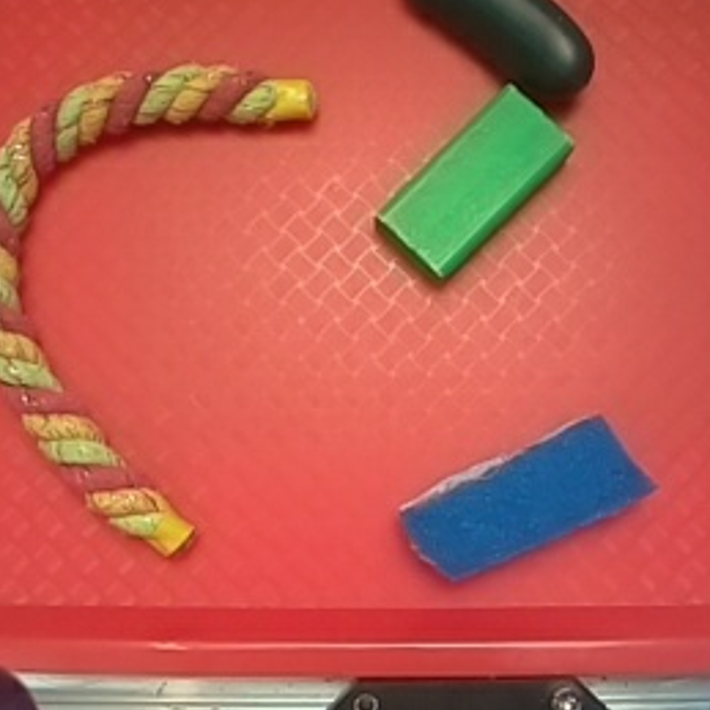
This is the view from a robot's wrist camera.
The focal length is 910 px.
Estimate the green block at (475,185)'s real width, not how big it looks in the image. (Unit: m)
0.030 m.
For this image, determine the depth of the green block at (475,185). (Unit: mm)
278 mm.
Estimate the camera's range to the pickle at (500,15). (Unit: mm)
277 mm.
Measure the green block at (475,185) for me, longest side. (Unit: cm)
6.2 cm.
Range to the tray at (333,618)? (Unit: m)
0.275 m.
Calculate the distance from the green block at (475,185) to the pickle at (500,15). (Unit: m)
0.053 m.
